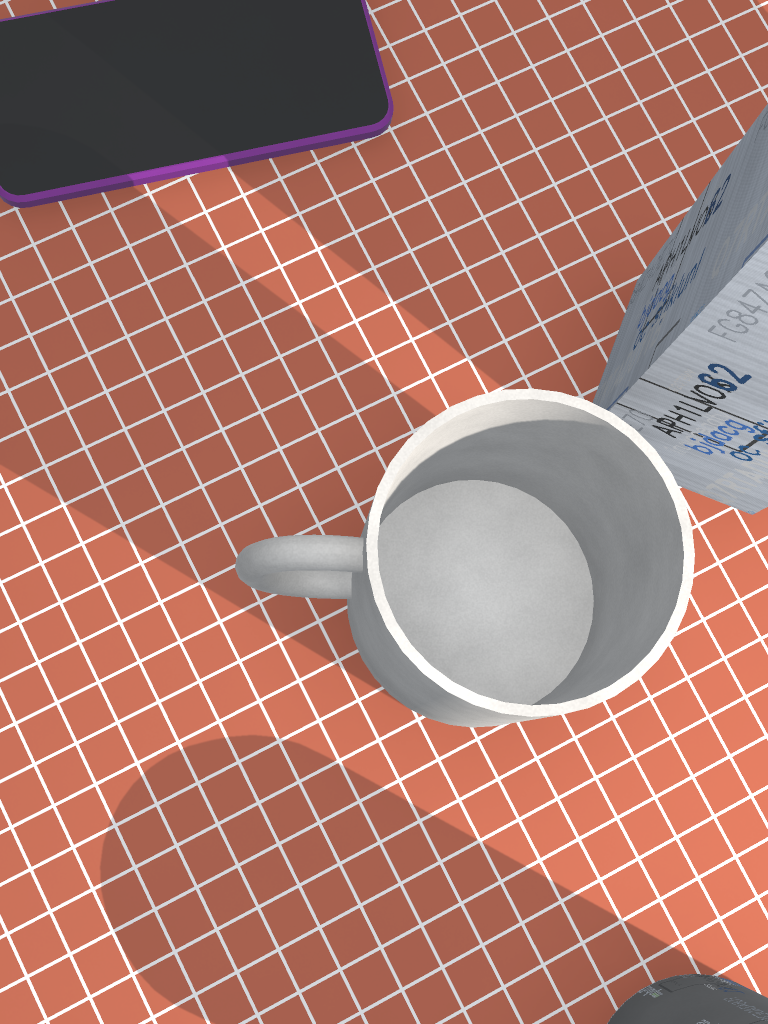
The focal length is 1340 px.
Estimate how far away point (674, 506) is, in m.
0.368
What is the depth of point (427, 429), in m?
0.366
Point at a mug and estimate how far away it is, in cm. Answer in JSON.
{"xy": [505, 561], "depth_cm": 47.2}
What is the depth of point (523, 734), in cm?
46.5
